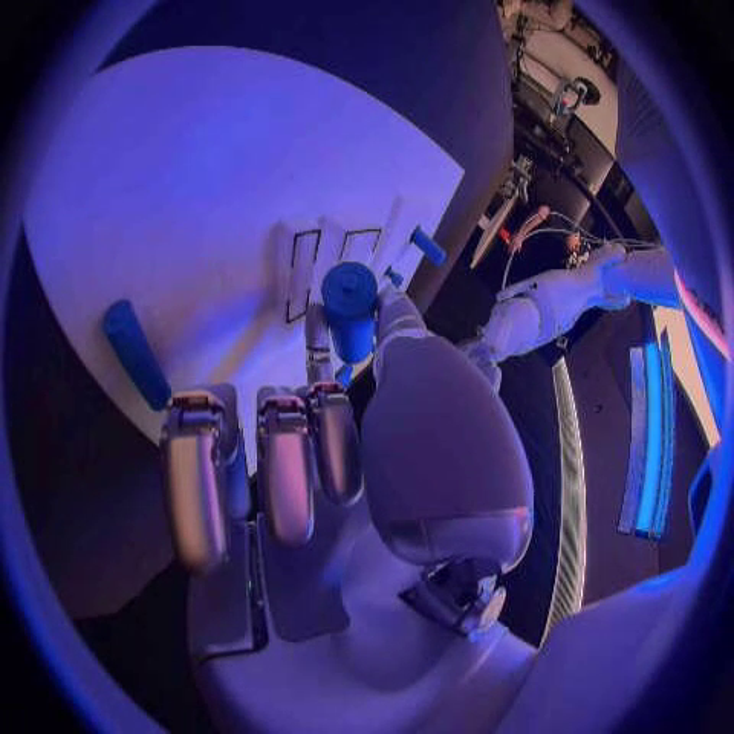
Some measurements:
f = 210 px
From the lens, the point at (511, 202) is about 108.8cm away.
The distance between the camera and the point at (500, 219) comes out to 120.6cm.
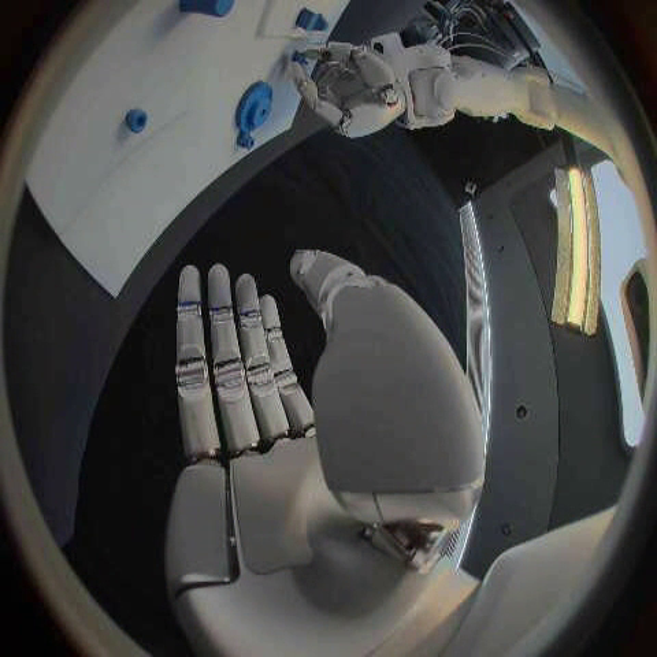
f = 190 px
From the lens, the point at (477, 327) is about 158.7cm away.
The distance between the camera and the point at (482, 227) comes out to 177.8cm.
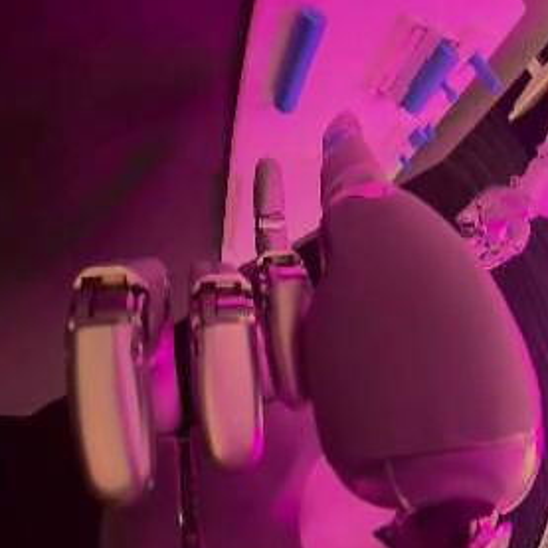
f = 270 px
From the lens, the point at (224, 62) is about 11.6cm away.
The distance between the camera and the point at (511, 6) comes out to 15.7cm.
